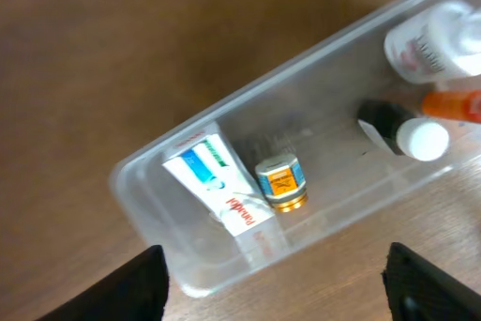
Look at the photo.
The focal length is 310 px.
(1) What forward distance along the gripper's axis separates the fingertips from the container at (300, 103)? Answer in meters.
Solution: 0.246 m
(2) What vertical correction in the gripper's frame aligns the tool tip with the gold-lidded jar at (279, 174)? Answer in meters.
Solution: down 0.077 m
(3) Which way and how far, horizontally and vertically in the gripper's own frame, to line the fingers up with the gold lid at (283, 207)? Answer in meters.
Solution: right 0.004 m and down 0.114 m
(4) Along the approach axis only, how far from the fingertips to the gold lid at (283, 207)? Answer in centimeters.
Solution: 18.2 cm
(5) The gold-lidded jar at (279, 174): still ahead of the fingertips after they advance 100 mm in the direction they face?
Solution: yes
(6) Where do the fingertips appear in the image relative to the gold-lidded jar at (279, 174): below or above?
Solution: below
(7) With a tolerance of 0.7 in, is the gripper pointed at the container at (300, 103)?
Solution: no
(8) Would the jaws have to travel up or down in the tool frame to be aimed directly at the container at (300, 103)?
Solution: down
